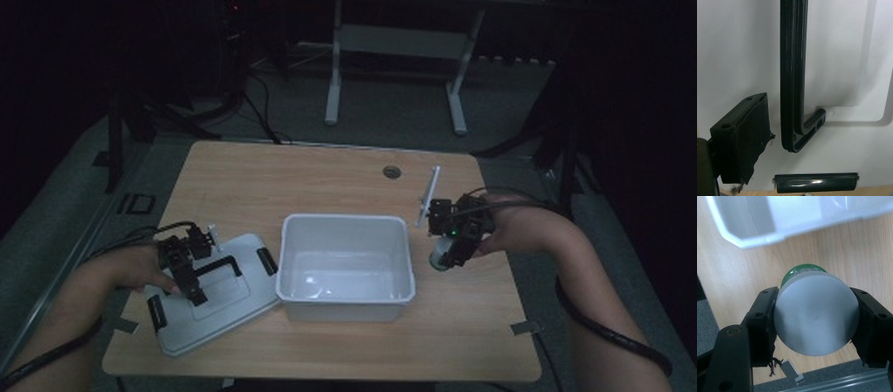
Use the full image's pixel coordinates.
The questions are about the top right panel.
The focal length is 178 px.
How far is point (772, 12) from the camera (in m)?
0.109
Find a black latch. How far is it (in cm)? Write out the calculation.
Pixel: (816, 182)
Edges: (775, 183), (857, 181)
Apparent span = sqrt((857 - 775)^2 + (183 - 181)^2) = 82 px
Actual span: about 7.0 cm
Depth = focal length * actual span / apparent span = 178 * 7.0 / 82 = 15.2 cm
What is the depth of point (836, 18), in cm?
11.4
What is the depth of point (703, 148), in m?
0.063
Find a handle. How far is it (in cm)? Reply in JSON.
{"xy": [793, 61], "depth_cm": 7.7}
